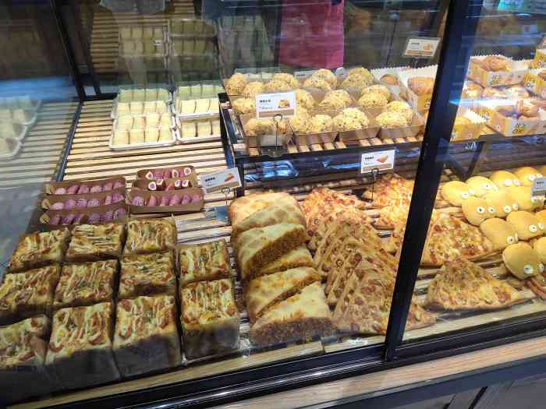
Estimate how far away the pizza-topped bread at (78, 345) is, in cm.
62.6
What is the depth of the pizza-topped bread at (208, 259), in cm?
81.9
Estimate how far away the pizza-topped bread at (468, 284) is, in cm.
85.1
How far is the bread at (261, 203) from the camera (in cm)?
95.6
